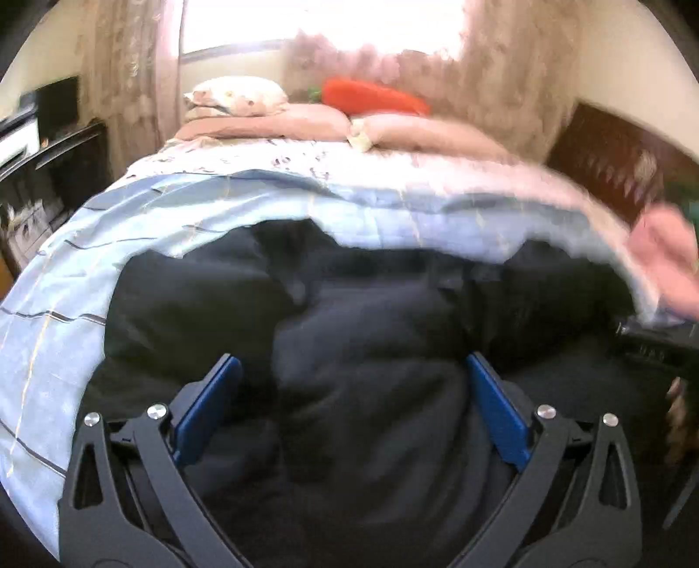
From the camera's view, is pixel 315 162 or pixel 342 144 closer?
pixel 315 162

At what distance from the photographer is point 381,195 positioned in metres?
0.456

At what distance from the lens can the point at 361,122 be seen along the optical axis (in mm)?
822

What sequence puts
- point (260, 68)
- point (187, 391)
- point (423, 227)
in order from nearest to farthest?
point (187, 391) < point (423, 227) < point (260, 68)

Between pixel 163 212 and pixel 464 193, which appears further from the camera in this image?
pixel 464 193

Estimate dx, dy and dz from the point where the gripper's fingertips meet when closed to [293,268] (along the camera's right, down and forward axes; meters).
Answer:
(-0.045, -0.044, 0.084)

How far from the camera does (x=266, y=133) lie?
30.73 inches

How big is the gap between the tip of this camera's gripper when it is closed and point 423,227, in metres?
0.320

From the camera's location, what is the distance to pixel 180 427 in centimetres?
6.0

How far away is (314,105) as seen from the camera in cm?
88.4

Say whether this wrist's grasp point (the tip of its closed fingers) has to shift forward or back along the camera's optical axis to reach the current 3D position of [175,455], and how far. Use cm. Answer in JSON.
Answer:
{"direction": "back", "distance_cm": 7.9}

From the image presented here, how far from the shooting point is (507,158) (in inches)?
35.97

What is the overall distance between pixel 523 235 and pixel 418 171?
1.041 ft

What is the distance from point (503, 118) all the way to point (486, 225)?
1.086m

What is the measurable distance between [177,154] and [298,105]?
19.43 inches

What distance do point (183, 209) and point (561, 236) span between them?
740 mm

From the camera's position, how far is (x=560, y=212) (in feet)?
1.708

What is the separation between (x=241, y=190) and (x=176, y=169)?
0.317 m

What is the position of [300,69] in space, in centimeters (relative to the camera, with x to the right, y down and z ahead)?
(-21.5, -91.9, 89.7)

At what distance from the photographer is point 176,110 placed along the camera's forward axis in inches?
36.73

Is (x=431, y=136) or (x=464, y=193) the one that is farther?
(x=431, y=136)

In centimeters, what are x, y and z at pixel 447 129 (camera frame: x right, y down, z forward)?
(36.8, -56.5, 85.2)

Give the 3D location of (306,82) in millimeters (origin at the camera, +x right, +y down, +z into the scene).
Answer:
(-190, -861, 934)

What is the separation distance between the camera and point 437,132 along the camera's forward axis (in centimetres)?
80.8

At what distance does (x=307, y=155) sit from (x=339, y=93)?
20.73 inches

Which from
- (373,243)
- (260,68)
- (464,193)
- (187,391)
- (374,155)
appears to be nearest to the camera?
(187,391)

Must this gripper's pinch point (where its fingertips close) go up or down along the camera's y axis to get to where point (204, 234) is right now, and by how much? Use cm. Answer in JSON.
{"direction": "up", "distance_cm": 9.3}
